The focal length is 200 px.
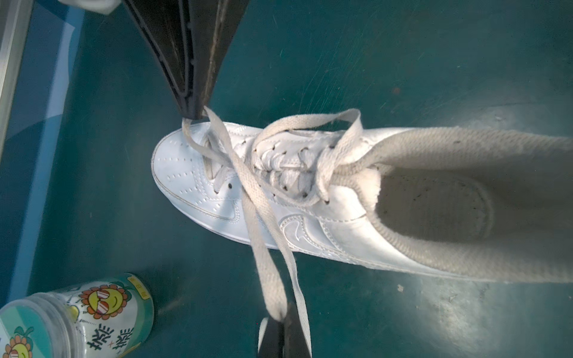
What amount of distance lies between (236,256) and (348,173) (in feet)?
0.53

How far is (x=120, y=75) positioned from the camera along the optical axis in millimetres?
272

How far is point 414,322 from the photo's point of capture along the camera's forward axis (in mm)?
171

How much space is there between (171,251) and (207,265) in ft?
0.16

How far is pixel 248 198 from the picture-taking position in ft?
0.40

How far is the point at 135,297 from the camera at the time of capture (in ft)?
0.67

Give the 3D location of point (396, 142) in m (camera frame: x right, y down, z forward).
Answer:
(0.056, -0.023, 0.099)

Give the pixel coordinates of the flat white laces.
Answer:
[253, 224]

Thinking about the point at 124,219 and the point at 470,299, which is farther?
the point at 124,219

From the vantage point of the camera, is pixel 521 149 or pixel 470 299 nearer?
pixel 521 149

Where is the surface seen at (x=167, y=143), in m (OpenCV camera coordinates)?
(-0.102, -0.041, 0.176)

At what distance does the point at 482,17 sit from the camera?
178mm

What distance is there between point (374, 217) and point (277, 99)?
16.7 cm

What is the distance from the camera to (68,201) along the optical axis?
0.28 m

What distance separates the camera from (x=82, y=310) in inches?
6.55

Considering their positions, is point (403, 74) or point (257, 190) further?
point (403, 74)

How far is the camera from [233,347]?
20.7 cm

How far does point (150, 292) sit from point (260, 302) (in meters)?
0.13
